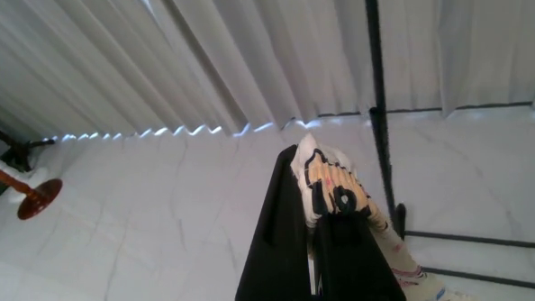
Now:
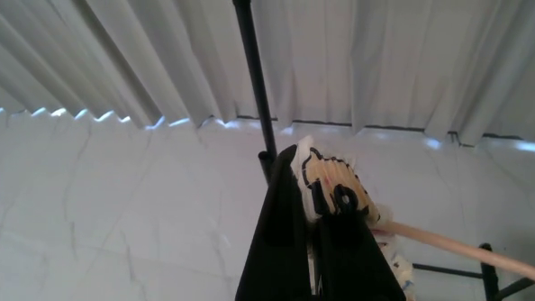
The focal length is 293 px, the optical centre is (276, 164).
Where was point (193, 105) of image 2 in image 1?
[276, 109]
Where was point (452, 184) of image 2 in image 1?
out of view
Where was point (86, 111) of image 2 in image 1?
[183, 127]
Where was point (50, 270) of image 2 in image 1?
[166, 261]
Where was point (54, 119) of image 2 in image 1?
[157, 137]
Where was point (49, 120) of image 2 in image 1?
[154, 139]
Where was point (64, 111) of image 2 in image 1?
[165, 129]
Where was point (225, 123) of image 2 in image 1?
[306, 123]
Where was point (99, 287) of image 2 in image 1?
[207, 275]
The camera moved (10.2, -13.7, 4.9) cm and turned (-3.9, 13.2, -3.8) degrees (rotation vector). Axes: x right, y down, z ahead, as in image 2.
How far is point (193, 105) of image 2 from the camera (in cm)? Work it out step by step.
Match in image 1: (276, 109)
Lens distortion: small
Without the rotation = (276, 109) rotated by (3.9, -13.2, 3.8) degrees = (211, 84)
Parallax in y = 84 - 105 = -21 px
Pixels from centre = 84 - 164 = -80 px
Depth = (focal length * move down - pixels from centre * move ahead) / parallax = (293 * (-13.7) - (-80) * 4.9) / (-21) = (-4014.1 - (-392)) / (-21) = -3622.1 / (-21) = 172.5 cm
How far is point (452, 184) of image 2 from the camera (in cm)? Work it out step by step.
Match in image 1: out of view, so can't triangulate
Depth ≈ 136.9 cm
